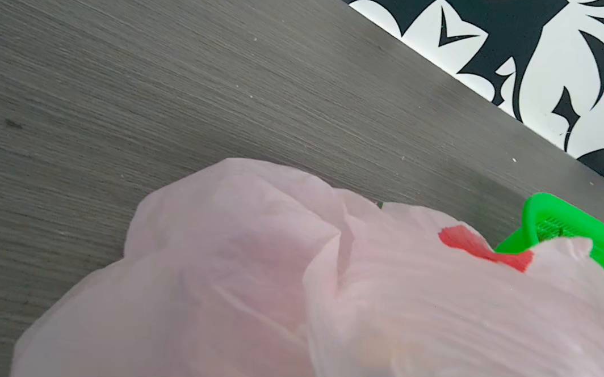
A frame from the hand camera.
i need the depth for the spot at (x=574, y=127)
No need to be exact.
about 69 cm

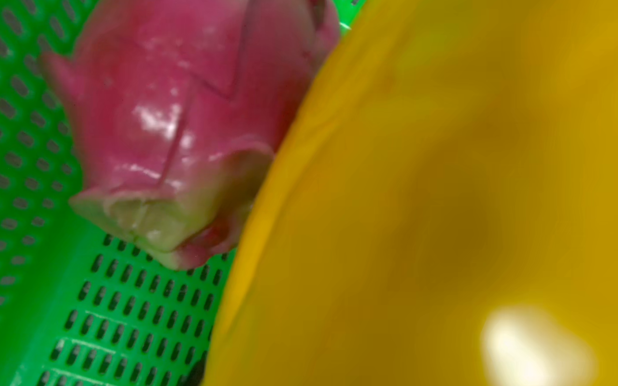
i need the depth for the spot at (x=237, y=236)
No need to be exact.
about 10 cm

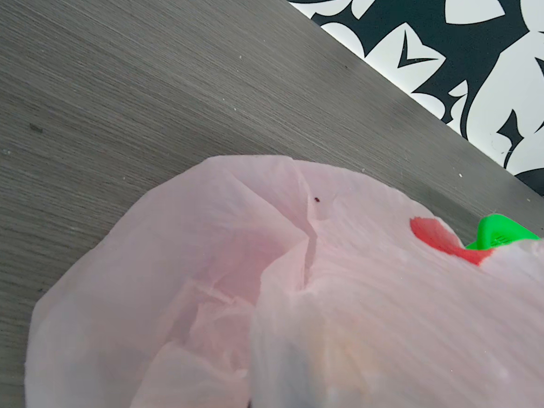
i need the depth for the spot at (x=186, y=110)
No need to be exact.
about 30 cm

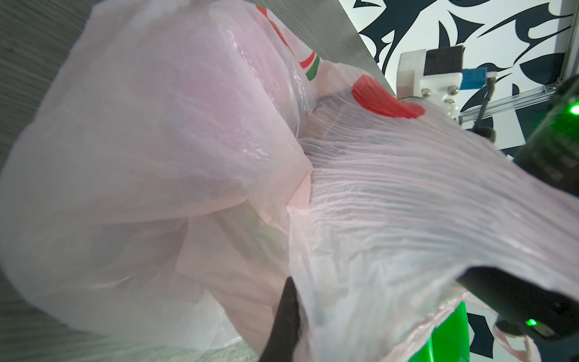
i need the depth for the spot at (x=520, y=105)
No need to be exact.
about 66 cm

